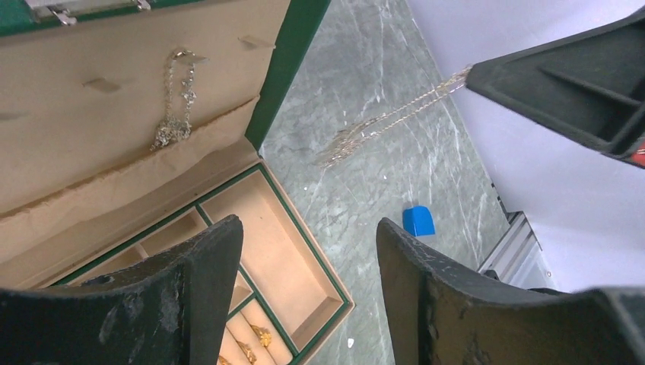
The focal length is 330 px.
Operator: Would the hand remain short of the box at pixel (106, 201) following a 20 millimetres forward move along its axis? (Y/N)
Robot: Y
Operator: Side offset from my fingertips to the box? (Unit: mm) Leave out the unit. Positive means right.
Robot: -124
